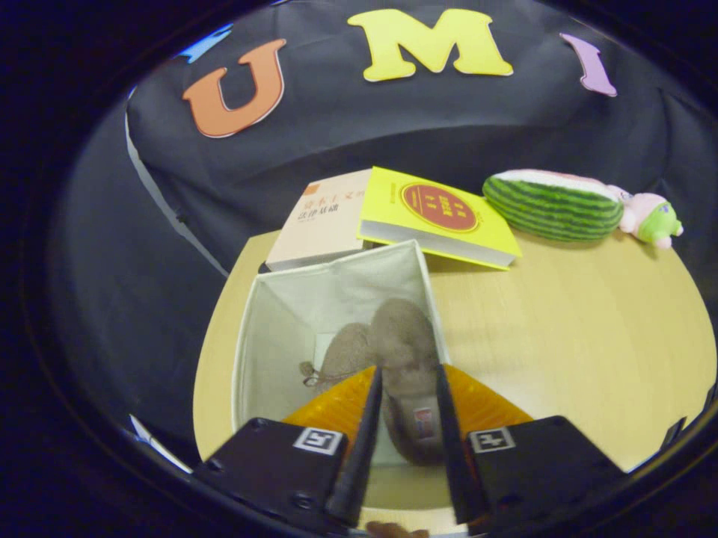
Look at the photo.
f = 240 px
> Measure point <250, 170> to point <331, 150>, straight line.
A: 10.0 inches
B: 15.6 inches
A
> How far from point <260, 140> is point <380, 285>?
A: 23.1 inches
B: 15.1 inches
A
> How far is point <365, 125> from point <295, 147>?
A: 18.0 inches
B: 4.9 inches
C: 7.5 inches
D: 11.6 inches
C
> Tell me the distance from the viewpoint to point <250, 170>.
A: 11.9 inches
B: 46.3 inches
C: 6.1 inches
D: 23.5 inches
D
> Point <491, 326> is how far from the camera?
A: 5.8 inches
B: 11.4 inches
B
